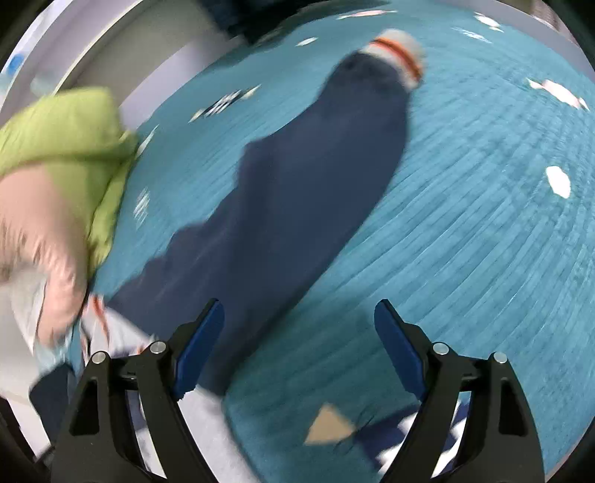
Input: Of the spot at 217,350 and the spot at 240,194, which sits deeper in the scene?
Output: The spot at 240,194.
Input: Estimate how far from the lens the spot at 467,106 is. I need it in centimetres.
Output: 17 centimetres.
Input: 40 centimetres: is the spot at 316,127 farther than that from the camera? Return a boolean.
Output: False
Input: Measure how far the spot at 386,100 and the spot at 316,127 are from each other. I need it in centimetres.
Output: 8 centimetres.
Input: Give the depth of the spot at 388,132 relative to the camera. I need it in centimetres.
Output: 19 centimetres.
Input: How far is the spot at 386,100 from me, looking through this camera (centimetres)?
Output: 20 centimetres.
